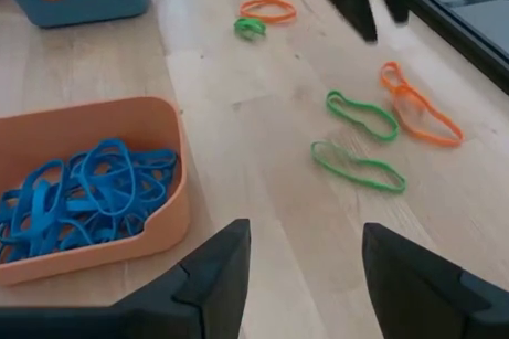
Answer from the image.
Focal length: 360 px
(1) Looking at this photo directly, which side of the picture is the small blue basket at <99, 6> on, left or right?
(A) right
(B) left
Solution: (B) left
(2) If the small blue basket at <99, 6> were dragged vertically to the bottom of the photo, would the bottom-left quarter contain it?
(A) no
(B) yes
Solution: (B) yes
